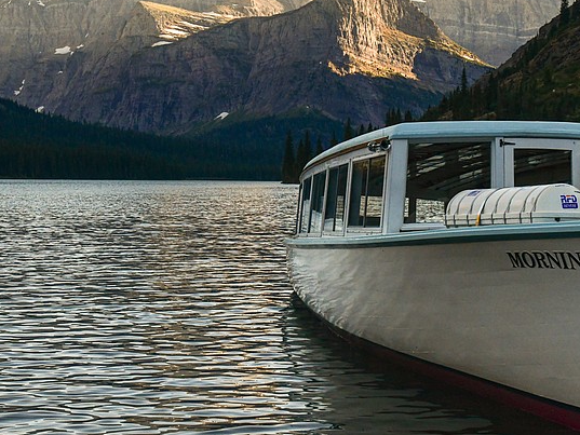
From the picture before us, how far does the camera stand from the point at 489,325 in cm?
1854

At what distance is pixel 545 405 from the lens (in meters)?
18.3

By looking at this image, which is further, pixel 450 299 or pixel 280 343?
pixel 280 343

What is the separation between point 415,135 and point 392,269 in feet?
9.01

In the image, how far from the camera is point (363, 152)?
2372 centimetres

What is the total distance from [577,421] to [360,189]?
8.35 meters

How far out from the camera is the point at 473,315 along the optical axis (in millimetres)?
18856

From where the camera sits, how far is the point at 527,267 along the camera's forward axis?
17.3 meters

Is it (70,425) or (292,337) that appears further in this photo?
(292,337)

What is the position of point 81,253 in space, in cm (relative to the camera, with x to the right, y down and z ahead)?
(-1115, 190, 5635)

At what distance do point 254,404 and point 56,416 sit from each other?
387cm

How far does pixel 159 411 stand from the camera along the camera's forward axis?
787 inches

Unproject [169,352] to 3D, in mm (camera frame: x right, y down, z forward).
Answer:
(-3019, 3354, 26478)

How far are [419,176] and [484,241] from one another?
555 cm

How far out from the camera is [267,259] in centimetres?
5480

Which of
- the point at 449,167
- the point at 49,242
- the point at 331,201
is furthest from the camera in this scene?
the point at 49,242

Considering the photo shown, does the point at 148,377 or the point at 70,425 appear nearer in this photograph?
the point at 70,425

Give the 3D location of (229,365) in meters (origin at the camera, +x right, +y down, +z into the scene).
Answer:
(-1.43, 3.47, 25.05)

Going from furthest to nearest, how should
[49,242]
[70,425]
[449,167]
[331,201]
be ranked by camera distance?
1. [49,242]
2. [331,201]
3. [449,167]
4. [70,425]

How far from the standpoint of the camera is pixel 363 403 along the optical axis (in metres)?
20.8

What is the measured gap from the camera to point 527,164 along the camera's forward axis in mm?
21772

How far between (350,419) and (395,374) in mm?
3828

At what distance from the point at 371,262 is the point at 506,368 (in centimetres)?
409
